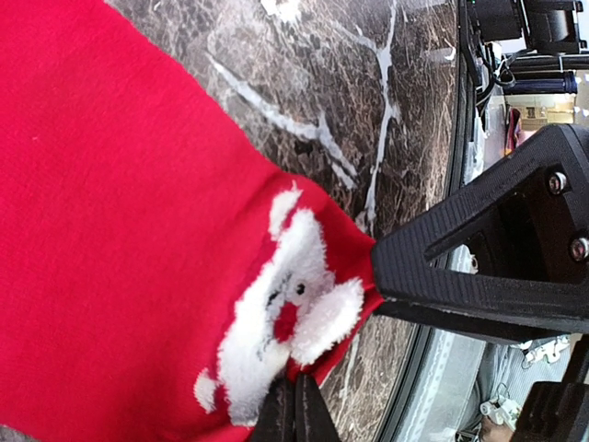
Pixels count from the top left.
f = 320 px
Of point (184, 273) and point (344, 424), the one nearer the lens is point (184, 273).
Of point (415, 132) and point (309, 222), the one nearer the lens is point (309, 222).
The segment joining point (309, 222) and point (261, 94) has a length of 3.8 centimeters.
